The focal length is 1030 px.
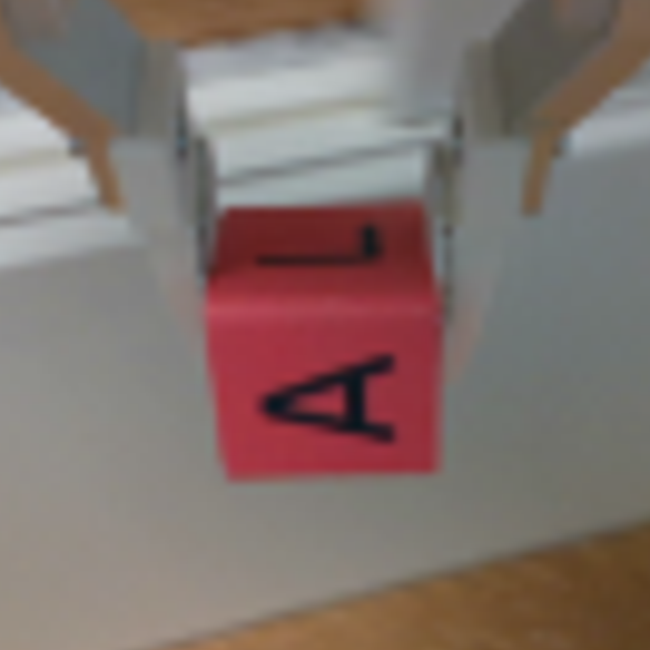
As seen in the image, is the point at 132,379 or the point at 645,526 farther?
the point at 645,526

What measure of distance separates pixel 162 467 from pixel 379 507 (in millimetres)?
90

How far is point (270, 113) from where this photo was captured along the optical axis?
244 millimetres

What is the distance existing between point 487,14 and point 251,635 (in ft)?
0.89

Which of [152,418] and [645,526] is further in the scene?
[645,526]

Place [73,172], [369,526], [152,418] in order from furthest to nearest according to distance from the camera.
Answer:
[369,526], [152,418], [73,172]

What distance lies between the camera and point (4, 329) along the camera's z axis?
0.780 ft

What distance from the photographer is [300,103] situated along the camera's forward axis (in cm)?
24.6

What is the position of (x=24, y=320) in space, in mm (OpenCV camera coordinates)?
(-68, -1, 237)

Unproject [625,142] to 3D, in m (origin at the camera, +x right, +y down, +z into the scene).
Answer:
(0.070, -0.043, 0.241)

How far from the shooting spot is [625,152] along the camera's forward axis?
0.798 feet

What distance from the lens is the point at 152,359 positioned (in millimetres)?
260

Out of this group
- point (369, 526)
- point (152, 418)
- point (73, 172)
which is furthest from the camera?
point (369, 526)

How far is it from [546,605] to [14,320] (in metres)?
0.26

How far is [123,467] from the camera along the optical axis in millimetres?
297

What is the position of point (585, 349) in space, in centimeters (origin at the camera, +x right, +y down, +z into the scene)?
(7.9, 0.7, 31.0)

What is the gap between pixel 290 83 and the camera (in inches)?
9.86

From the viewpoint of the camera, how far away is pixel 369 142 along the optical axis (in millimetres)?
236

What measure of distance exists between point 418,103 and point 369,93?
0.043ft

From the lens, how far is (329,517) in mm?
357

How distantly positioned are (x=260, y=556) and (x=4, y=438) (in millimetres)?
123

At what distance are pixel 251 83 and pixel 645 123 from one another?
0.309 feet

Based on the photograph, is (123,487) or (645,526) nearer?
(123,487)
